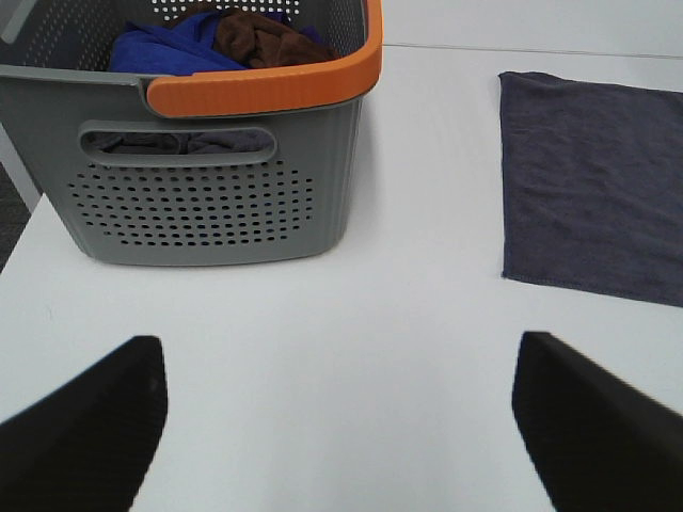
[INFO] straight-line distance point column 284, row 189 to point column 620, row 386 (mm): 305
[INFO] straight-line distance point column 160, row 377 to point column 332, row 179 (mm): 283
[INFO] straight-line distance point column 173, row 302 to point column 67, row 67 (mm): 234
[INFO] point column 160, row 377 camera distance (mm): 116
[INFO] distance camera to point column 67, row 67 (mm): 471
